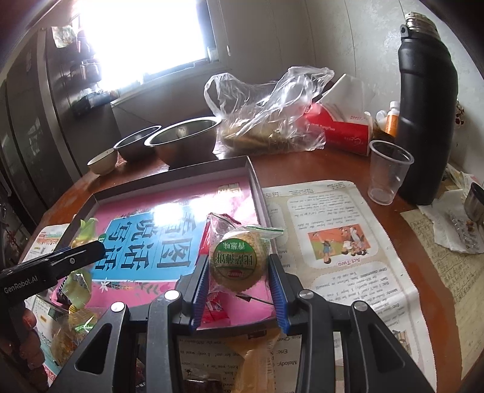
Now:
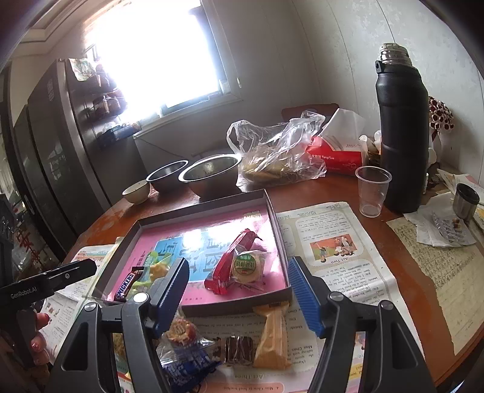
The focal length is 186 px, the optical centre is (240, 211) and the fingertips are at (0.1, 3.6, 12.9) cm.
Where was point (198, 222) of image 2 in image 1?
[161, 197]
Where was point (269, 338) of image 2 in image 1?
[249, 388]
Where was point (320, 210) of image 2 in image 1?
[319, 188]
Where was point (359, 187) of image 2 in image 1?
[372, 165]
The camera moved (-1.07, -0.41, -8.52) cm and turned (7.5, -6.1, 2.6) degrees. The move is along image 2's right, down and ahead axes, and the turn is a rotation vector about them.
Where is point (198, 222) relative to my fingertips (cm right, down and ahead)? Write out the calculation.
In image 1: (161, 197)
Lens distortion: too large to triangulate
Estimated depth ≈ 36.8 cm
Right of the camera ≈ -8.4 cm
Down from the camera ≈ 2.3 cm
From the fingertips = (right, down, depth) − fingertips = (-8.4, 2.3, 36.8) − (0.1, 3.6, 12.9) = (-8.5, -1.3, 23.9) cm
Between the fingers? no
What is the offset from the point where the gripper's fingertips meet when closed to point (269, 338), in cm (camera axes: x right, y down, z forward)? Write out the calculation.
In image 1: (249, 388)
Lens distortion: too large to triangulate
Estimated depth ≈ 14.2 cm
Right of the camera ≈ 2.8 cm
Down from the camera ≈ 11.8 cm
From the fingertips = (right, down, depth) − fingertips = (2.8, 11.8, 14.2) − (0.1, 3.6, 12.9) = (2.7, 8.2, 1.3) cm
Between the fingers? no
